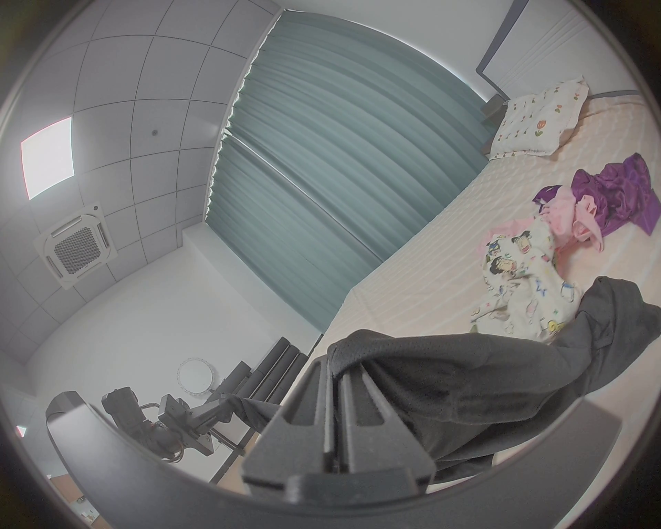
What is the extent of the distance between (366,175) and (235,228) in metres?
2.06

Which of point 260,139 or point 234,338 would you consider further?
point 234,338

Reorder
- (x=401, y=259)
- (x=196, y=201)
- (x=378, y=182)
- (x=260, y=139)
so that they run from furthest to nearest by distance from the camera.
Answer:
1. (x=196, y=201)
2. (x=260, y=139)
3. (x=378, y=182)
4. (x=401, y=259)

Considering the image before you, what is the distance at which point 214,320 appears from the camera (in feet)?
7.62

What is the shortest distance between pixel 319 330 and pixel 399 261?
2.11 meters

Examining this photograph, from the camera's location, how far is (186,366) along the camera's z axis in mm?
1752

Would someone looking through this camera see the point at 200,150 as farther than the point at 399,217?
Yes

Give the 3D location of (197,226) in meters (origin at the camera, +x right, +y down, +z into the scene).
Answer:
(-2.314, -0.671, 2.642)

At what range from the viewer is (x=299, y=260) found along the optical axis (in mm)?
2284

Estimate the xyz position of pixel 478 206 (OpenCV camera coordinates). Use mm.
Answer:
(670, -262, 642)

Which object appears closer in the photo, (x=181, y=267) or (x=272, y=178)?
(x=272, y=178)

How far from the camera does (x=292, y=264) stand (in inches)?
93.38

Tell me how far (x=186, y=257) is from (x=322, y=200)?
2.60 meters

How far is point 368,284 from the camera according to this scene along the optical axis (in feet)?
4.35

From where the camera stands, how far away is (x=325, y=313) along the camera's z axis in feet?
8.54

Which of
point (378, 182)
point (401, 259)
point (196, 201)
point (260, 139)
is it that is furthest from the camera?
point (196, 201)

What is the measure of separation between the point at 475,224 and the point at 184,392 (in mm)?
3154

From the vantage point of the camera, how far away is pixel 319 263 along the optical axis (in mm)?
2177

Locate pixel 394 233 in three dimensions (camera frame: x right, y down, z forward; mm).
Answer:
(608, -299, 1627)

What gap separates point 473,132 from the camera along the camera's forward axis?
956 mm

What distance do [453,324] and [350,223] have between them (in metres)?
1.49

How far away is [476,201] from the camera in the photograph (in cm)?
68.5

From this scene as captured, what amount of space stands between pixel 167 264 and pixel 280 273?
6.568 ft
